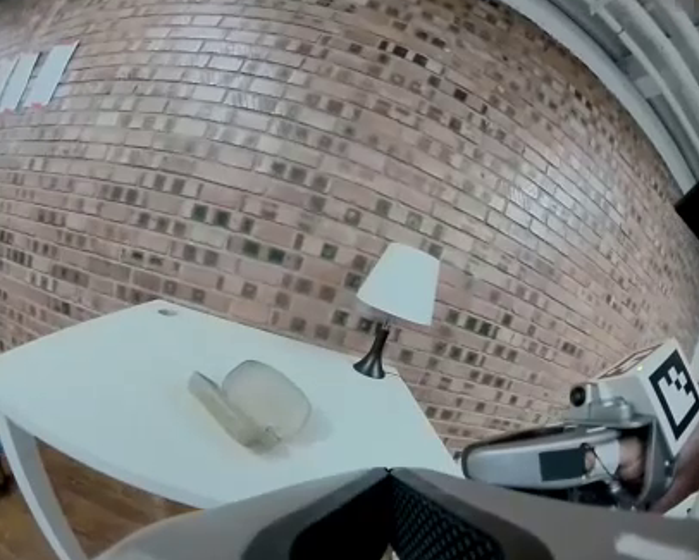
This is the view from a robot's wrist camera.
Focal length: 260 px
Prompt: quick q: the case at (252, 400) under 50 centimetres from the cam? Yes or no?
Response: yes

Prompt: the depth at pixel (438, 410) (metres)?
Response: 0.837 metres

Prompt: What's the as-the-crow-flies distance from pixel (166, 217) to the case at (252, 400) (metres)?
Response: 0.671 metres

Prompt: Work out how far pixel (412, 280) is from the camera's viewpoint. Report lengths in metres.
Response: 0.622 metres

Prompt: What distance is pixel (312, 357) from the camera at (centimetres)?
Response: 69.3 centimetres

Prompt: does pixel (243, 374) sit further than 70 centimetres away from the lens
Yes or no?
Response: no

